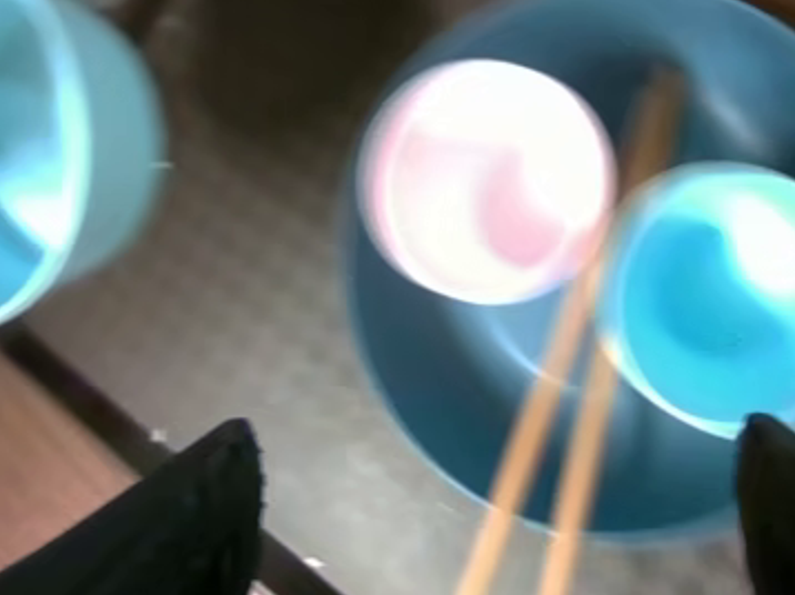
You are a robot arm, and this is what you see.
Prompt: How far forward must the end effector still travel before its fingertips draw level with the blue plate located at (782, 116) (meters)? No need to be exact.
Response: around 0.19 m

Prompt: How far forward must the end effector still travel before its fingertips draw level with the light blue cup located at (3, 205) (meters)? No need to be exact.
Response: around 0.18 m

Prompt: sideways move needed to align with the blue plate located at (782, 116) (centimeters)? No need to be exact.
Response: right 11 cm

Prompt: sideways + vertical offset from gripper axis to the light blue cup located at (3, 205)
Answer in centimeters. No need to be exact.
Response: left 18 cm and down 4 cm

